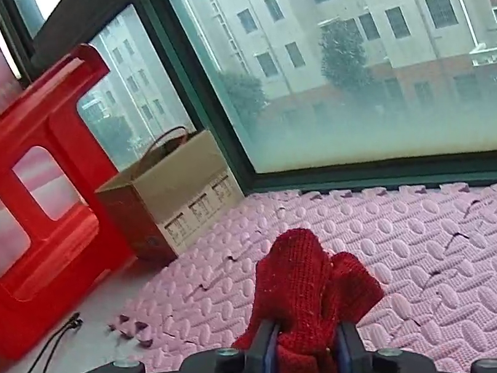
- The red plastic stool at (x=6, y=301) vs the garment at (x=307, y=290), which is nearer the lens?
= garment
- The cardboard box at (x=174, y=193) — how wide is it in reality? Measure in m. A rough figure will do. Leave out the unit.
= 0.21
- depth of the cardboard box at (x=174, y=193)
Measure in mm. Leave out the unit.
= 672
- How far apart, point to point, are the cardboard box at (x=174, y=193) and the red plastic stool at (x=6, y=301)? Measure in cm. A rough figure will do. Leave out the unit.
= 32
